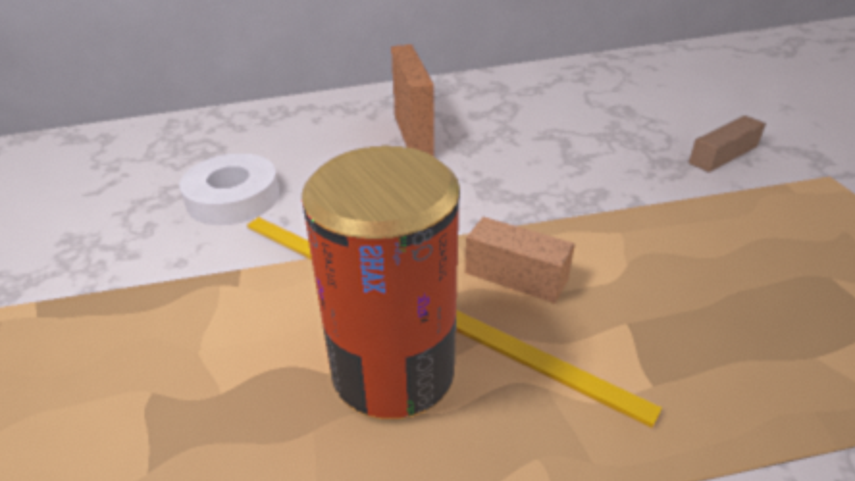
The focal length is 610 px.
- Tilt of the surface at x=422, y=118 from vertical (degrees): 1
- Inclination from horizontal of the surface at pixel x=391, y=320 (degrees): 90
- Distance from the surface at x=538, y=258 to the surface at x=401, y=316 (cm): 12.6
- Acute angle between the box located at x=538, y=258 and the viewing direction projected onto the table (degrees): 61
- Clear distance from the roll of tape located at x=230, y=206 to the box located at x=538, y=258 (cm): 16.1
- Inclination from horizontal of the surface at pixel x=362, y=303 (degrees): 90
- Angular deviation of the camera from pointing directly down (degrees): 52
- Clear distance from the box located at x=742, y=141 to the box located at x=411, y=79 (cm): 20.0
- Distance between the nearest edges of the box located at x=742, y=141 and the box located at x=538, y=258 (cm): 17.9
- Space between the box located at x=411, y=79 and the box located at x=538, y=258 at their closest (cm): 12.6
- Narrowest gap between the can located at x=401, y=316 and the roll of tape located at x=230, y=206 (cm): 14.9
